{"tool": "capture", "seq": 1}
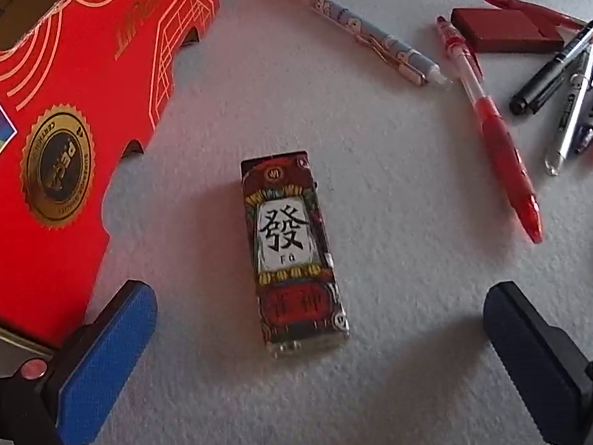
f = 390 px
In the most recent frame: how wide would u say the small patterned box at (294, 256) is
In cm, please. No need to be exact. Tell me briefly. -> The true width of the small patterned box at (294, 256) is 2cm.
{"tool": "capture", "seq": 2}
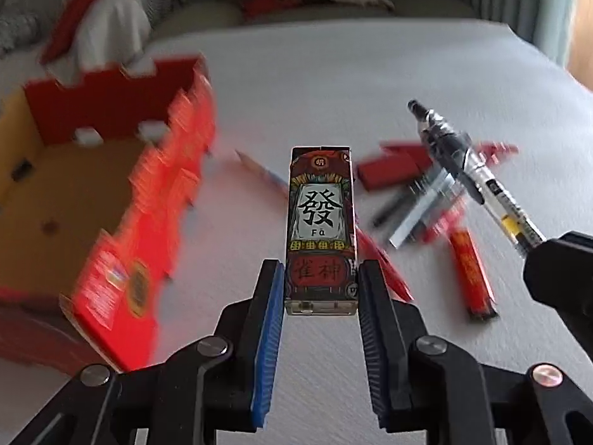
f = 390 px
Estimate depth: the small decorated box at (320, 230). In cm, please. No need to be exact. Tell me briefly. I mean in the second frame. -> Measured from the camera, the small decorated box at (320, 230) is 13cm away.
